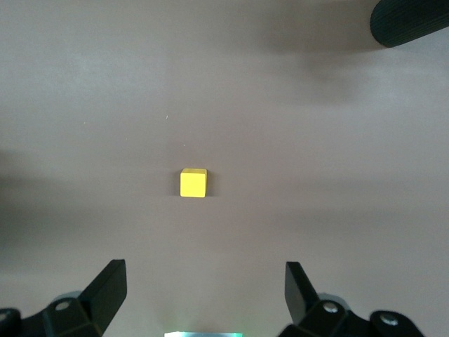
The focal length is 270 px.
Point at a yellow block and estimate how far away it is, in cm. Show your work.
Pixel: (193, 178)
Edge pixels: (180, 182), (206, 182)
Size in the image = 206 - 180 = 26 px
Actual size ~ 5.2 cm
Depth = focal length * actual size / size in the image = 270 * 5.2 / 26 = 54.0 cm
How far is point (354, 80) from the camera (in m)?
0.55
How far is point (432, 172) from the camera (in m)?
0.59
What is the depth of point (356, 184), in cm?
59.2
